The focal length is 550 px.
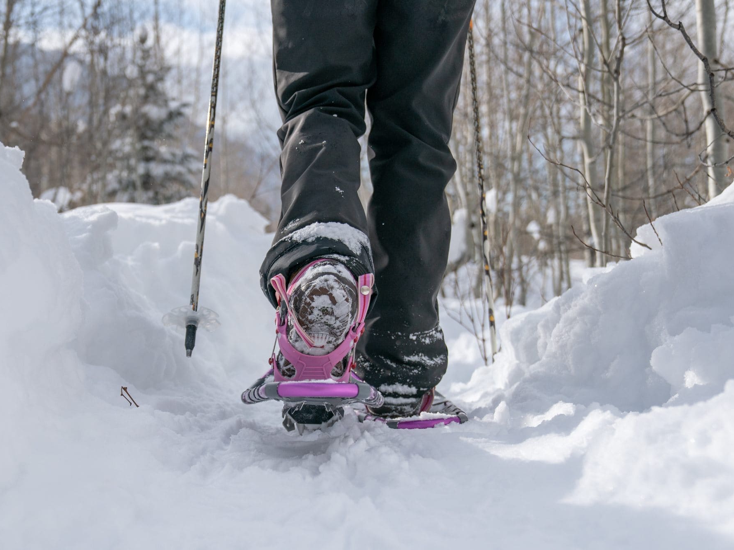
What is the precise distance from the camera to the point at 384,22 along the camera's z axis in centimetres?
128

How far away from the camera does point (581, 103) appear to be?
294cm

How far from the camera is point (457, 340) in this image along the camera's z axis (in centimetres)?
337

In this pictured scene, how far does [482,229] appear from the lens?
2.02 metres

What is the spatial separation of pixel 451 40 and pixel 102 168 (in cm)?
884

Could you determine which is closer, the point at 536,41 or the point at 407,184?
the point at 407,184

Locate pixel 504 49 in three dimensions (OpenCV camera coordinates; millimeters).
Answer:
(1805, -2968, 7211)

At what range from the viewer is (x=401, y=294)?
1.32 meters

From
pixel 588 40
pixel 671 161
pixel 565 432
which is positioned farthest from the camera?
pixel 671 161

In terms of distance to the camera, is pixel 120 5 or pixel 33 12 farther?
pixel 120 5

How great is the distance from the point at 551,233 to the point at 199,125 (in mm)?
14584

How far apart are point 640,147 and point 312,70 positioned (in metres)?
11.2

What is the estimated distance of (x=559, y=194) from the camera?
30.4 ft

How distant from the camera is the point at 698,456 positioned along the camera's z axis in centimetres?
71

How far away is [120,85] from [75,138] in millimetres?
2584

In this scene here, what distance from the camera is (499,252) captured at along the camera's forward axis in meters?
4.25

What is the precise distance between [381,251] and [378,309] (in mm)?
144

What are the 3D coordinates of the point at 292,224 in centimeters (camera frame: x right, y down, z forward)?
(-14, -10, 105)

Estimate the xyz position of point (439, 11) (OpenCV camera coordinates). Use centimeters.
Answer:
(17, -61, 127)

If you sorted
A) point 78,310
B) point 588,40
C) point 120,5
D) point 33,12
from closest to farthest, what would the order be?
point 78,310, point 588,40, point 33,12, point 120,5

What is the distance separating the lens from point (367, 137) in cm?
148

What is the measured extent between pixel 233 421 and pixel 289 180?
1.84 ft
